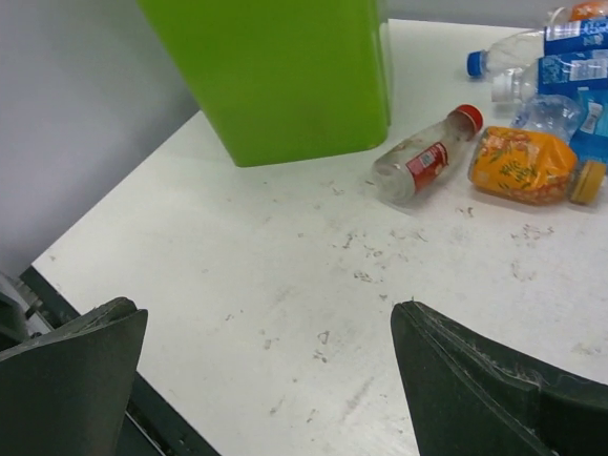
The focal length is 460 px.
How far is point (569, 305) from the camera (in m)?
0.395
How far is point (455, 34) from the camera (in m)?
0.699
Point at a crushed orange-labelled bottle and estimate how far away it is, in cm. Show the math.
Location: (527, 168)
Edges: (528, 203), (548, 133)
Apparent size = sqrt((548 - 528)^2 + (203 - 133)^2) = 73 px
Actual size: about 7.0 cm
Depth = focal length * actual size / apparent size = 460 * 7.0 / 73 = 44.1 cm
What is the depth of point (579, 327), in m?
0.381
